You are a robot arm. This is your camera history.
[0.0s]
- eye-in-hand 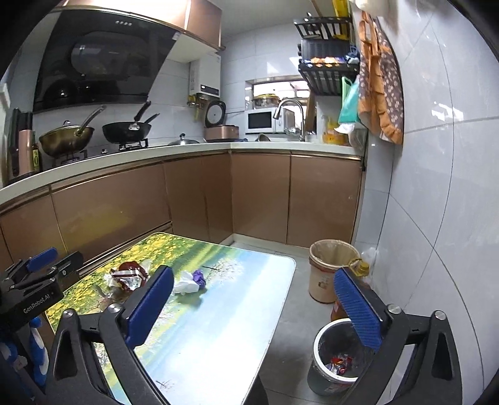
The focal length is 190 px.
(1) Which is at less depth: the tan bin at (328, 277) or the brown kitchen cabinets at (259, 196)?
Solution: The tan bin.
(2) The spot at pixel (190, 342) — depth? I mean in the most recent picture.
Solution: 29.2 centimeters.
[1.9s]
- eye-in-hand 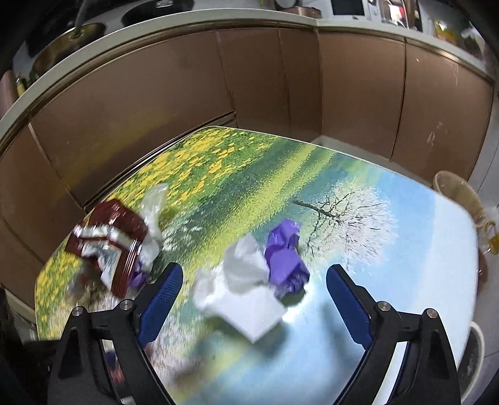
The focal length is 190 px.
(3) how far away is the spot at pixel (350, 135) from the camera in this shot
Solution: 90.2 centimeters.
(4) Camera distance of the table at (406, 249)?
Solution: 14.5 centimeters.
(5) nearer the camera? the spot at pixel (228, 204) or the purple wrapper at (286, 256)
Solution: The purple wrapper at (286, 256).
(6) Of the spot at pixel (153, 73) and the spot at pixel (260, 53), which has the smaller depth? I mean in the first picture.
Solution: The spot at pixel (153, 73).
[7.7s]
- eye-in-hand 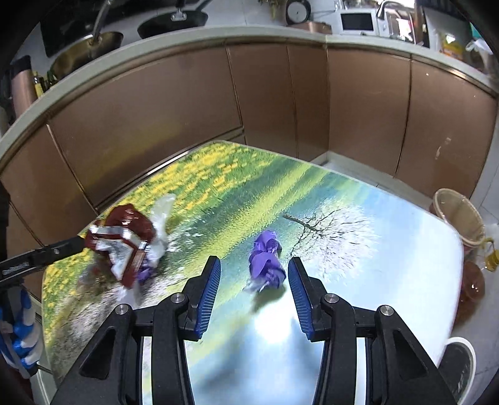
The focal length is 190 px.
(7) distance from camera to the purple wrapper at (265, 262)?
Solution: 15.9 centimeters.
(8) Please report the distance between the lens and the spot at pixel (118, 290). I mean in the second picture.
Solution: 13.1 centimeters.
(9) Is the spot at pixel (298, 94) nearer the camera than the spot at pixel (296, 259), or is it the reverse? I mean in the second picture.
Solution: The spot at pixel (296, 259).
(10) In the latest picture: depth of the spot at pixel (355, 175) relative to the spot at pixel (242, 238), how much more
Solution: 77.6 centimeters.
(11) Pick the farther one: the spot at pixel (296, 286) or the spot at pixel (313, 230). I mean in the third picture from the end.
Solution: The spot at pixel (313, 230).
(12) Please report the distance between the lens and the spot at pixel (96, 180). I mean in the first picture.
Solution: 53.7 centimeters.
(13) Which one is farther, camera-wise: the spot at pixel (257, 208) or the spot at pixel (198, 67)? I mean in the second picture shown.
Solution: The spot at pixel (198, 67).
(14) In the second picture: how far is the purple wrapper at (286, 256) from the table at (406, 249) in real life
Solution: 12.8 centimeters.
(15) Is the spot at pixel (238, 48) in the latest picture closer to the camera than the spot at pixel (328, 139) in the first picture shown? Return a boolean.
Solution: True
